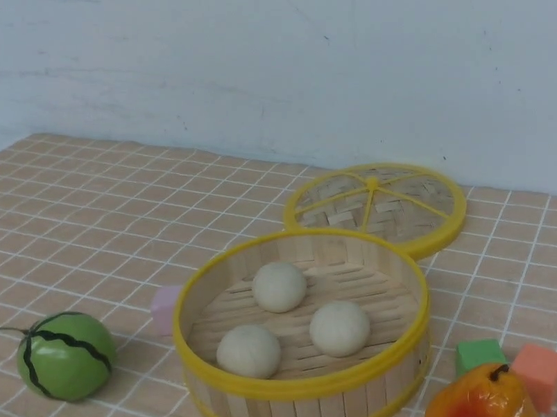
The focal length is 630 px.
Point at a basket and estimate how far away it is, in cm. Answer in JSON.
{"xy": [329, 397], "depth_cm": 46.0}
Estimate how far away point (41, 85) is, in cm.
99.5
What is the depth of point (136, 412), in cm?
53.5
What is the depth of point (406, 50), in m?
0.731
